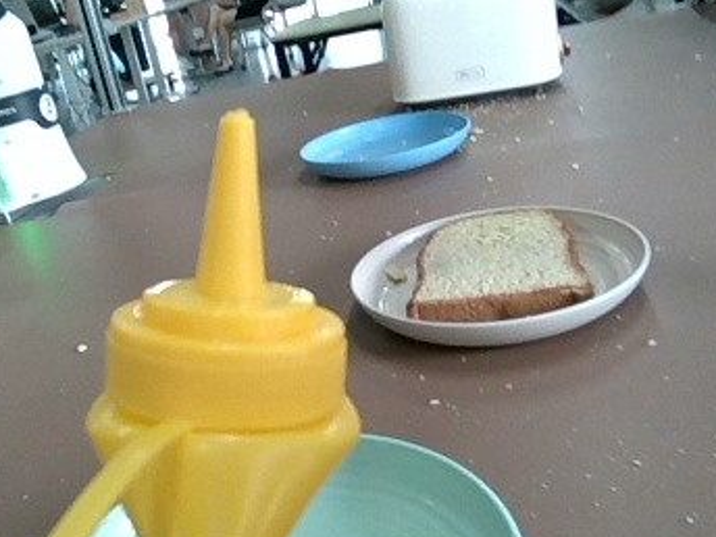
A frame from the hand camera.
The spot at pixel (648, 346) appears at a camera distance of 0.477 meters.
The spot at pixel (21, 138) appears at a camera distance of 1.031 meters.
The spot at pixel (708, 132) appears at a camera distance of 0.830 meters.
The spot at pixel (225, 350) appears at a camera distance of 0.115 meters.
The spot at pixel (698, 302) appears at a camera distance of 0.515 meters.
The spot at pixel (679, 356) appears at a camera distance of 0.462 meters.
